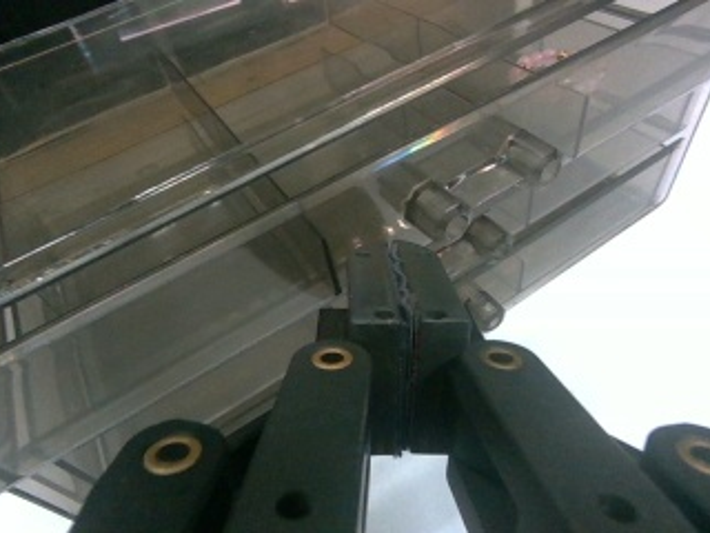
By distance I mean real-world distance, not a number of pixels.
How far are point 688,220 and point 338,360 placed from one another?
0.621ft

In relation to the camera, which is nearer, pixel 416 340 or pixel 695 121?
pixel 416 340

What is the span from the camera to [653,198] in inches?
7.74

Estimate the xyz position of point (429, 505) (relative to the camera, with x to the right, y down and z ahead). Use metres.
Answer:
(0.022, 0.072, 0.145)

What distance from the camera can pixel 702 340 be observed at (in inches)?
6.51

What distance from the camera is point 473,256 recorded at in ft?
0.446

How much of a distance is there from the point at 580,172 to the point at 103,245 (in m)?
0.135

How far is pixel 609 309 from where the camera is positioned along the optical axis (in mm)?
178

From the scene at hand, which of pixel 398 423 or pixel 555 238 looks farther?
pixel 555 238

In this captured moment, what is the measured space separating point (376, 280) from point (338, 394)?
2.9 cm

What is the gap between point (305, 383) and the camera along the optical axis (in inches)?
2.63

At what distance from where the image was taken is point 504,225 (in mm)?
140

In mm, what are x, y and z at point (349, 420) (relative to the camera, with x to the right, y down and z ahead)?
(-1, 19, 60)

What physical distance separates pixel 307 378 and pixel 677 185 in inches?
8.34

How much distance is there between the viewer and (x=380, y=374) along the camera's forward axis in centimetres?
7.8

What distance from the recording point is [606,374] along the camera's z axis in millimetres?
163

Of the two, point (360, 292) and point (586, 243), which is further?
point (586, 243)

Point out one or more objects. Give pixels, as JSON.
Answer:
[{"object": "drawer box", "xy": [207, 200]}]
